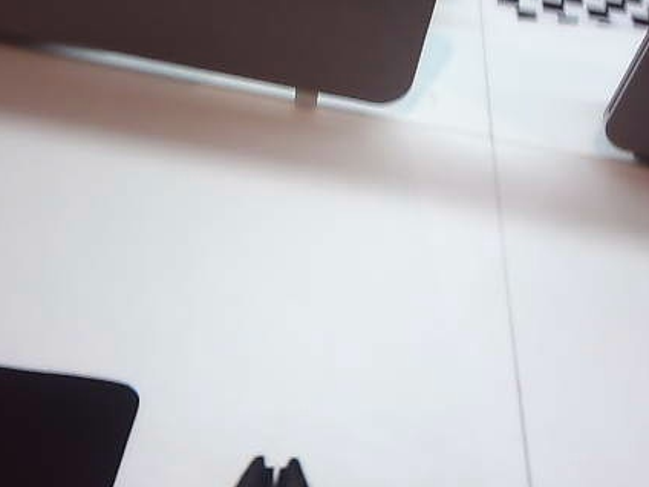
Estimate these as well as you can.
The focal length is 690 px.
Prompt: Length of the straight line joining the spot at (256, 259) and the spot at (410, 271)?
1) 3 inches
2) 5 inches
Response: 2) 5 inches

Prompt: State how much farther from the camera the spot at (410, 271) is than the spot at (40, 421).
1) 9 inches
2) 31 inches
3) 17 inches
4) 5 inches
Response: 4) 5 inches

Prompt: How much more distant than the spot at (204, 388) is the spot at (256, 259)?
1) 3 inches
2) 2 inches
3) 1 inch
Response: 1) 3 inches

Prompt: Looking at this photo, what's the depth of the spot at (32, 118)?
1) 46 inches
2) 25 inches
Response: 2) 25 inches

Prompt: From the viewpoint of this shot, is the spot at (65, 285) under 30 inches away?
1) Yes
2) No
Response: 1) Yes

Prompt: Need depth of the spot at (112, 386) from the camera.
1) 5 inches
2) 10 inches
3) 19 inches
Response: 3) 19 inches

